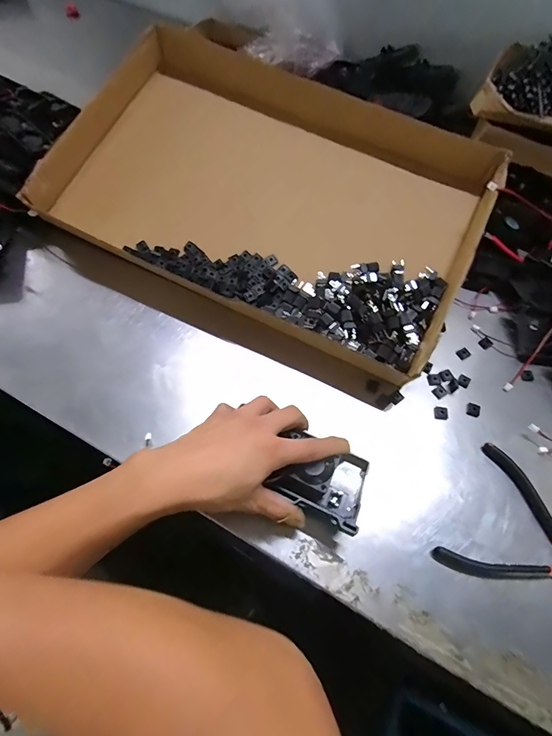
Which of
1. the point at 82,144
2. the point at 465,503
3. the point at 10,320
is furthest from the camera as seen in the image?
the point at 82,144

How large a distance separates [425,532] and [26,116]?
734 mm

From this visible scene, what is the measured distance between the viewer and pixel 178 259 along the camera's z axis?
0.485 meters

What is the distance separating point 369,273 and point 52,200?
0.443 m

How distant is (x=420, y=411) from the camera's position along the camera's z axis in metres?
0.427

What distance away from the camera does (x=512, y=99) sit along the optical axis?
491 mm

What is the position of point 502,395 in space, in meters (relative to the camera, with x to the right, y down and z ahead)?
(0.261, 0.032, 0.444)

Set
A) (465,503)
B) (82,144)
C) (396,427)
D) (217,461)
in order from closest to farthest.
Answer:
(217,461) < (465,503) < (396,427) < (82,144)

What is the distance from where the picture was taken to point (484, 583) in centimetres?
34.8

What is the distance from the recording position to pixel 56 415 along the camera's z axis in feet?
1.362

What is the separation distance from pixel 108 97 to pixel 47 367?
0.380 m

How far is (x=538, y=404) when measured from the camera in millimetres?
443

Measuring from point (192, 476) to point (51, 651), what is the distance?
121mm

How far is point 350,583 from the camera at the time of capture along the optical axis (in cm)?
33.8

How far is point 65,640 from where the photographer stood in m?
0.190

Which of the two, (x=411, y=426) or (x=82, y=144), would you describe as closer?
(x=411, y=426)

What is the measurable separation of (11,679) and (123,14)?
1.425 meters

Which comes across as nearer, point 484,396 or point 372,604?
point 372,604

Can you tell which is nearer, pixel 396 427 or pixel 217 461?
pixel 217 461

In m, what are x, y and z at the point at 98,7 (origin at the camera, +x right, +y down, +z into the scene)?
(-0.455, -0.924, 0.987)

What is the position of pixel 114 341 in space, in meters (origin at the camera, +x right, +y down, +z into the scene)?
(-0.193, -0.032, 0.463)

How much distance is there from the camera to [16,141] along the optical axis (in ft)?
1.656

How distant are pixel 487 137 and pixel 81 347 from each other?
0.586 metres
